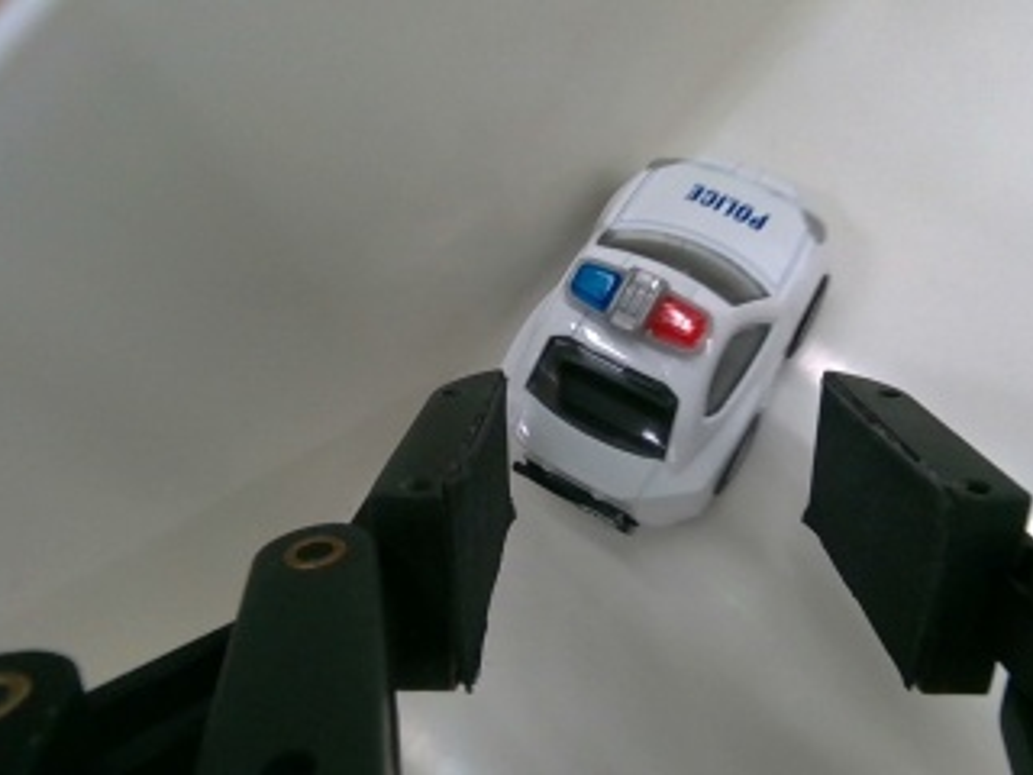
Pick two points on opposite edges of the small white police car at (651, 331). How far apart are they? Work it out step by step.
Actual size ≈ 3.8 cm
Edge pixels: (560, 285), (771, 391)
Size in the image = sqrt((771 - 560)^2 + (391 - 285)^2) = 236 px
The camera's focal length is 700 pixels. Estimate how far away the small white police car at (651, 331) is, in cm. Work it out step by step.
Depth = focal length * actual size / size in the image = 700 * 3.8 / 236 = 11.3 cm
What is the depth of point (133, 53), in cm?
6.5
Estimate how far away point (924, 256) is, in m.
0.13
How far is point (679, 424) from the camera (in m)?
0.11
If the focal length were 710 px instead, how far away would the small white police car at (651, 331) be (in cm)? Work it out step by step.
Depth = focal length * actual size / size in the image = 710 * 3.8 / 236 = 11.4 cm
